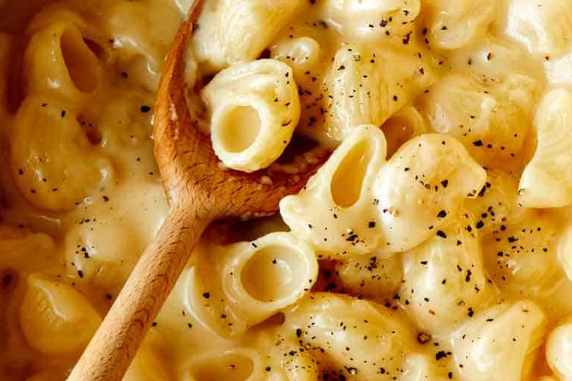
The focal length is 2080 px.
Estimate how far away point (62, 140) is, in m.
0.55
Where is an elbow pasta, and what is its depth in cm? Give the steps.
Pixel: (252, 113)
Endpoints: (237, 170), (265, 58)
Apparent size = √((265 - 237)² + (170 - 58)²) = 115 px
Physical size ≈ 3.0 cm
Distance from the camera = focal length × physical size / apparent size = 2080 × 3.0 / 115 = 54.3 cm
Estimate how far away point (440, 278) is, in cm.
53.7
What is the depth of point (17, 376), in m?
0.55
